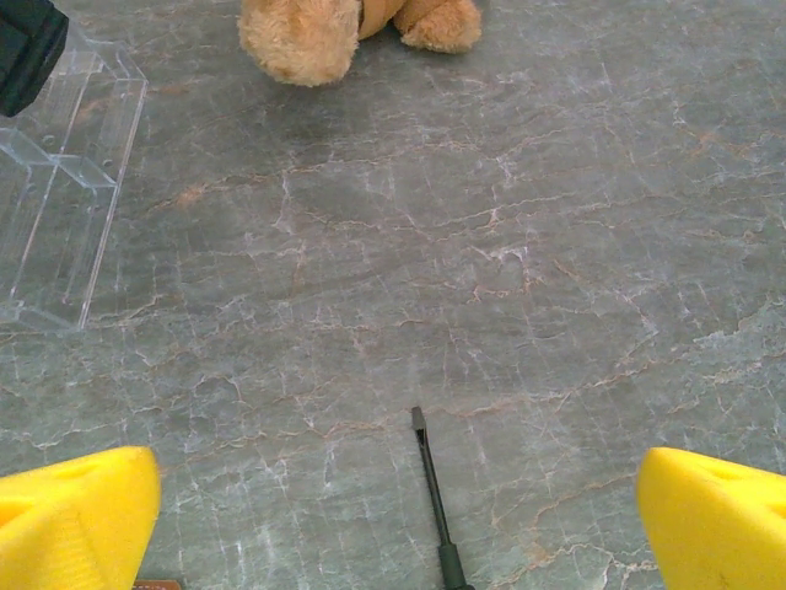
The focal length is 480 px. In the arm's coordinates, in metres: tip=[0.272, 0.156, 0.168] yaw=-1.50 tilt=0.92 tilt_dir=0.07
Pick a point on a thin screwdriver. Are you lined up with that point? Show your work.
Thin screwdriver: pixel (430, 486)
Where the gripper would land if it went straight down: (400, 506)
Offset right in the picture ≈ 0.015 m
Offset up in the picture ≈ 0.009 m
Picture right, in the arm's axes = (cos(yaw), sin(yaw)) = (cos(-1.50), sin(-1.50)) = (0.071, -0.997)
Picture up, in the arm's axes = (-sin(yaw), cos(yaw)) = (0.997, 0.071)
Move = offset right · picture right + offset up · picture up = 0.015 · (0.071, -0.997) + 0.009 · (0.997, 0.071) = (0.010, -0.014) m
New position = tip + move = (0.272, 0.156) + (0.010, -0.014) = (0.282, 0.142) m
Distance to move = √(0.010² + (-0.014)²) = 0.017 m
Lined up (within 0.02 m)? 0.017 < 0.02, so yes
